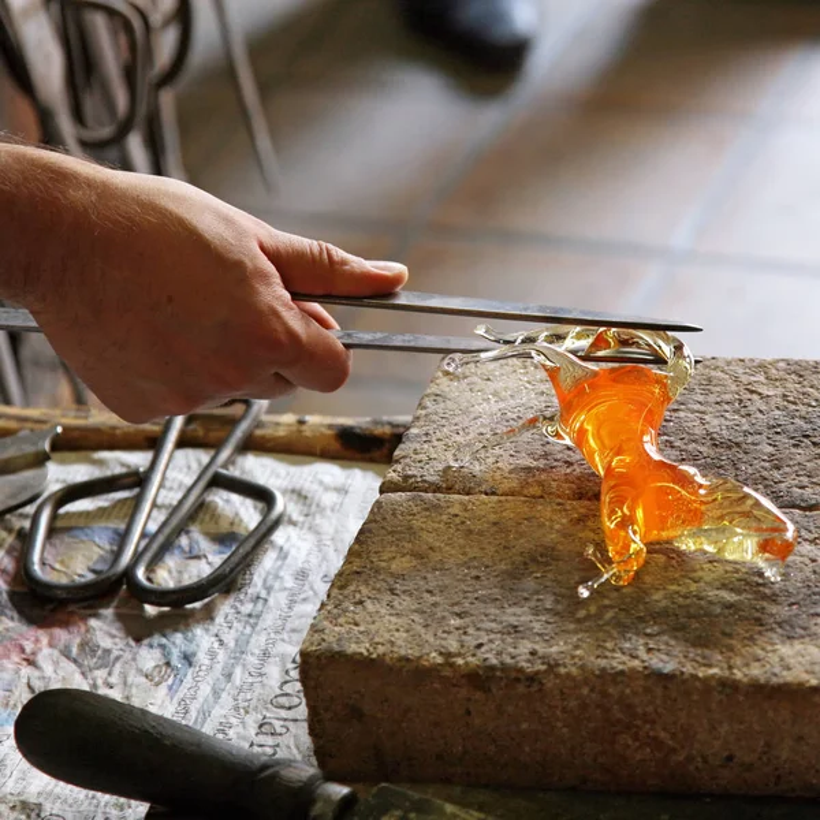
The molten glass at column 633, row 453 has a depth from the camera of 68.1cm.
In this image, the depth of the tool with black handle at column 190, row 767 is roughly 63.7cm.
The molten glass at column 633, row 453 has a width of 9.1cm.
